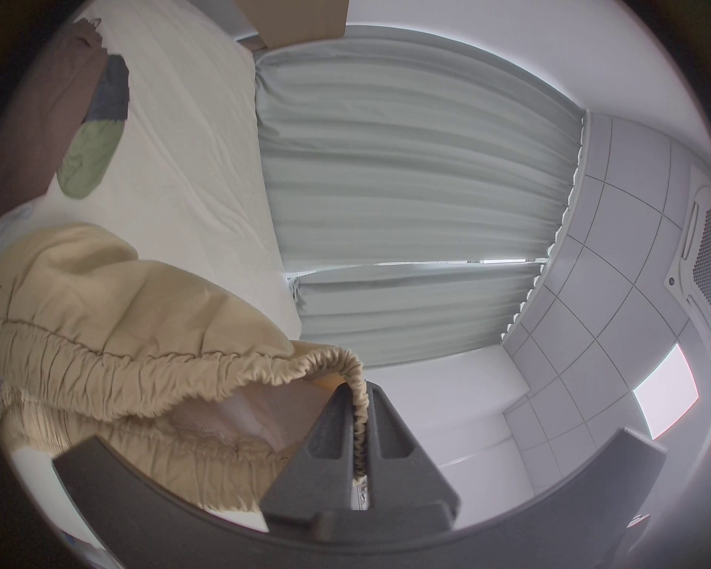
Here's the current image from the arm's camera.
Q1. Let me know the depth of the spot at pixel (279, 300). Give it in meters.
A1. 1.15

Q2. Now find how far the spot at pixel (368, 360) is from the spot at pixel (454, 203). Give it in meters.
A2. 1.72

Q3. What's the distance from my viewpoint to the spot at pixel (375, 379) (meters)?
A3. 2.01

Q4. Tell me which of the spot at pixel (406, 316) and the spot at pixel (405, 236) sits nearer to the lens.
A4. spot at pixel (405, 236)

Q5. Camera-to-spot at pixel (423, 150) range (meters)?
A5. 0.94

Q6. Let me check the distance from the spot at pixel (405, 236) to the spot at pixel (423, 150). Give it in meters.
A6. 0.56

